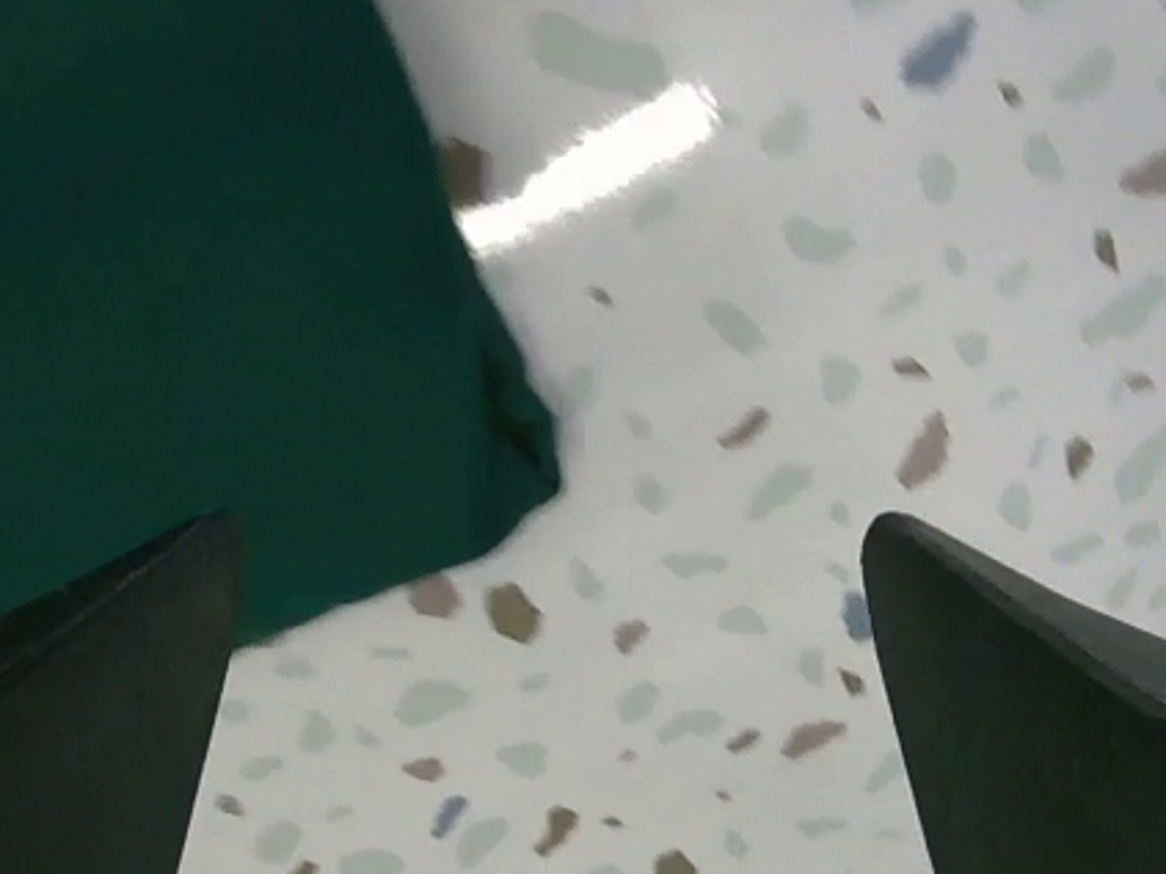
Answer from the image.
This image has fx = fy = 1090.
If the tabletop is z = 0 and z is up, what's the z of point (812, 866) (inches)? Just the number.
0.0
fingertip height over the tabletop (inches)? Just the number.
3.9
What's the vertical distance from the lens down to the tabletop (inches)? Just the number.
8.7
